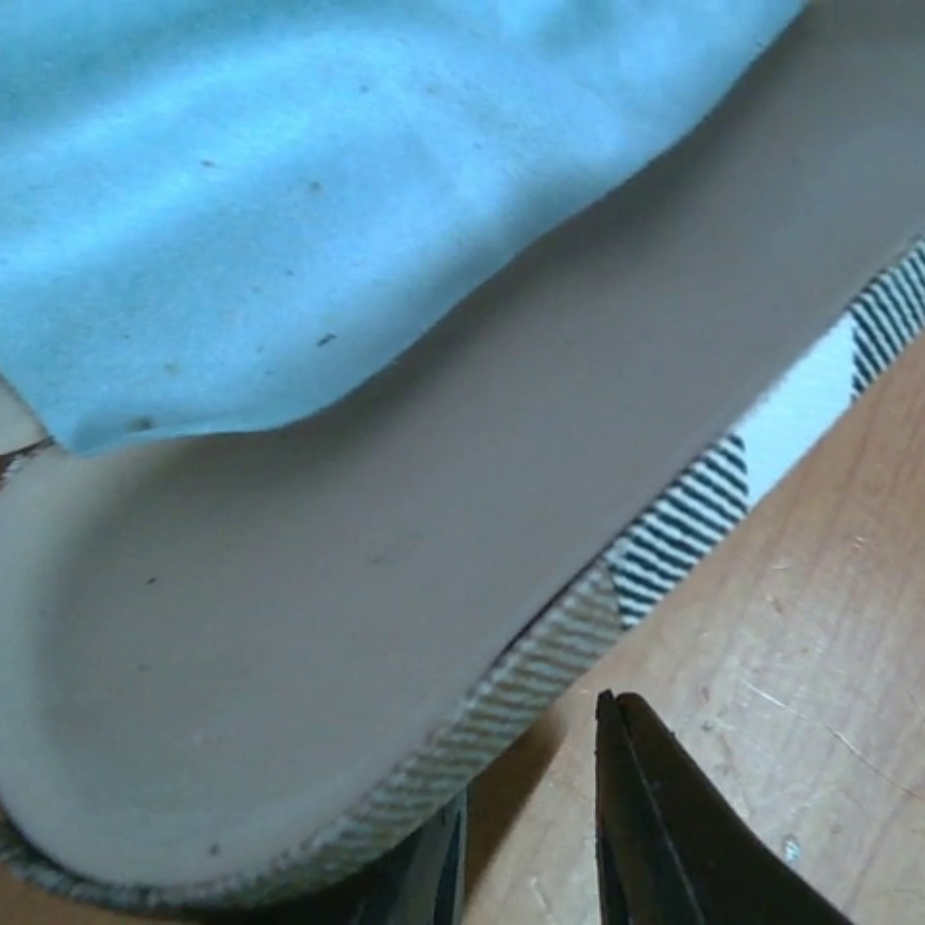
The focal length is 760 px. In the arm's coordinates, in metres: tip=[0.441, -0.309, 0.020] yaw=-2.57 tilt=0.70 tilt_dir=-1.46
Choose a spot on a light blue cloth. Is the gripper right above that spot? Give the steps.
Light blue cloth: at (193, 211)
Spot straight below the gripper: (513, 733)
Offset right in the picture ≈ -0.044 m
Offset up in the picture ≈ 0.064 m
Picture right, in the arm's axes = (cos(yaw), sin(yaw)) = (cos(-2.57), sin(-2.57)) = (-0.841, -0.541)
Picture up, in the arm's axes = (-sin(yaw), cos(yaw)) = (0.541, -0.841)
Move = offset right × picture right + offset up × picture up = -0.044 × (-0.841, -0.541) + 0.064 × (0.541, -0.841) = (0.072, -0.030) m
New position = tip + move = (0.441, -0.309) + (0.072, -0.030) = (0.513, -0.339) m
Distance to move = √(0.072² + (-0.030)²) = 0.078 m
Lined up (within 0.02 m)? 0.078 ≥ 0.02, so no
